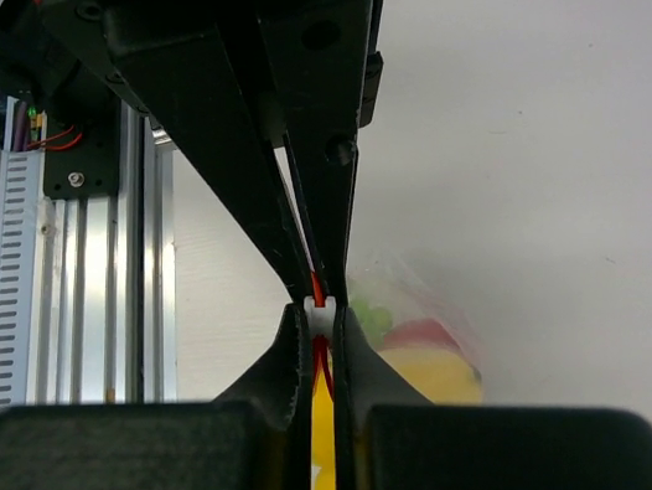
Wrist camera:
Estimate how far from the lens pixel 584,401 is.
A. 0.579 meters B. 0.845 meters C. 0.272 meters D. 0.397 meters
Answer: D
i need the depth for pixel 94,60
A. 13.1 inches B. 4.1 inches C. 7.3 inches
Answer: B
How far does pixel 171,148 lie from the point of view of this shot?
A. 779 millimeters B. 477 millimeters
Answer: B
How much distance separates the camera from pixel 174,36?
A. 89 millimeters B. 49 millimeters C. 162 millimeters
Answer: A
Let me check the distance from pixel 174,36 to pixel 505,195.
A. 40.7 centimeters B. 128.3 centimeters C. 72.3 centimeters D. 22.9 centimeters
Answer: A
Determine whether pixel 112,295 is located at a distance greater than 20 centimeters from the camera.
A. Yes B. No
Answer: A
